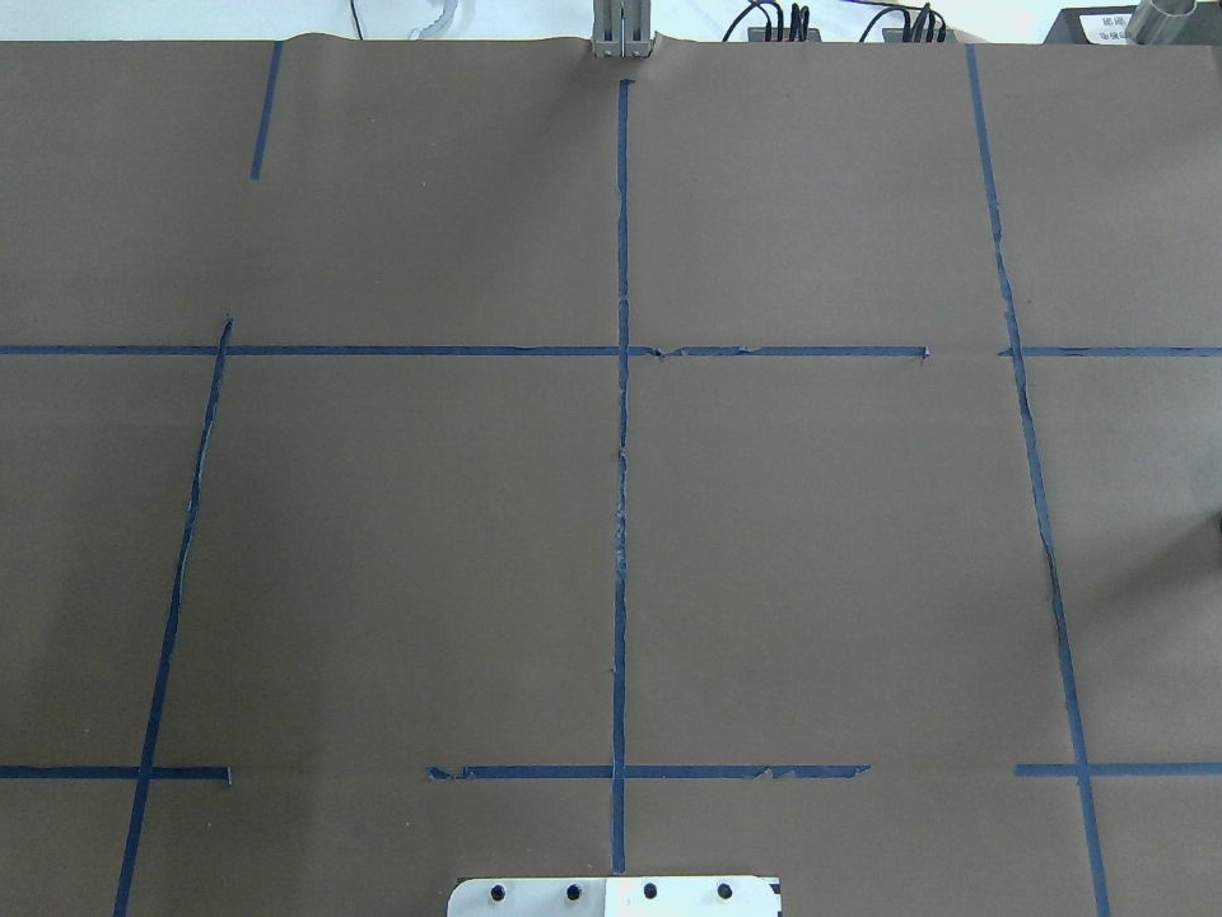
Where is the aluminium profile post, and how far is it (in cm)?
(620, 29), 99.2 cm
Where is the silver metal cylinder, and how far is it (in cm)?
(1155, 23), 107.6 cm
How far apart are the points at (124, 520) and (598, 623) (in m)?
0.46
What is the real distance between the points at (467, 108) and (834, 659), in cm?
71.8
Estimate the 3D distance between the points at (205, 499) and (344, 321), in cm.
22.0
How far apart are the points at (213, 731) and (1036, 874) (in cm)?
70.7
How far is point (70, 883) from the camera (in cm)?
71.6
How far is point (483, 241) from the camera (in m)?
0.94
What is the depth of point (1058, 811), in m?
0.75
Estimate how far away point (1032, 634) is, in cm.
79.8
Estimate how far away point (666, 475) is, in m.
0.85
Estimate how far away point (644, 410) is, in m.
0.87
